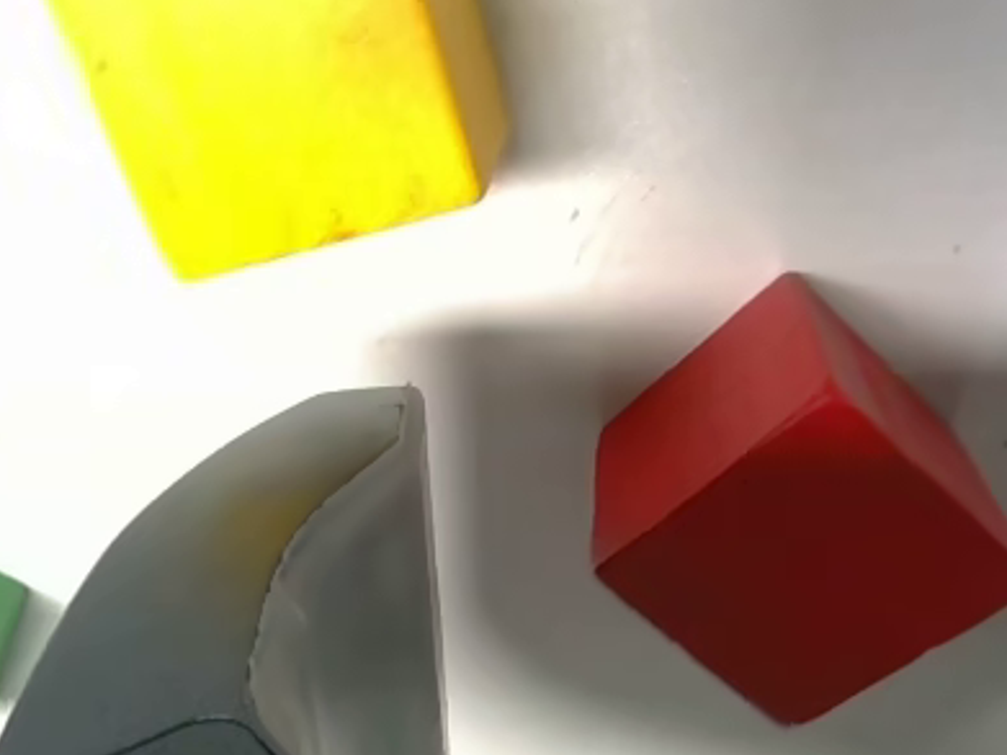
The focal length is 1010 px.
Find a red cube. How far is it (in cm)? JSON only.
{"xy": [802, 501], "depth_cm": 12.5}
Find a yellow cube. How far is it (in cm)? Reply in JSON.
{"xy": [274, 57], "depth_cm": 10.7}
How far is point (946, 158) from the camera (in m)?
0.137
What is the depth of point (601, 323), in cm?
15.9
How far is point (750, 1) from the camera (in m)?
0.132
